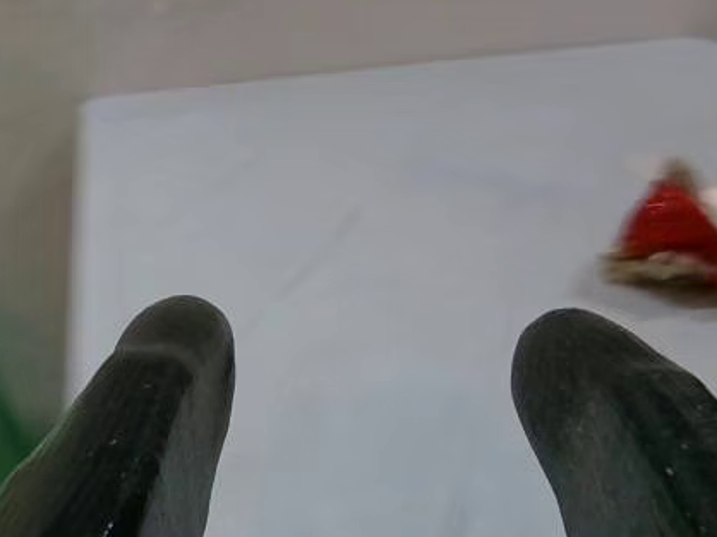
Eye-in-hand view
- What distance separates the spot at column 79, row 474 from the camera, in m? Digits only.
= 0.059
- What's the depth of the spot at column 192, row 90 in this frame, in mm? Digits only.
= 825
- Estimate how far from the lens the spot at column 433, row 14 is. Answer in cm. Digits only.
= 85.9
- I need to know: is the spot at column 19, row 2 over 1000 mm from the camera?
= no
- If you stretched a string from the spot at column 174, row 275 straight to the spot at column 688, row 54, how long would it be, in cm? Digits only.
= 75.5
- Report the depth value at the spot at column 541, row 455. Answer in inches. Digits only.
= 3.9
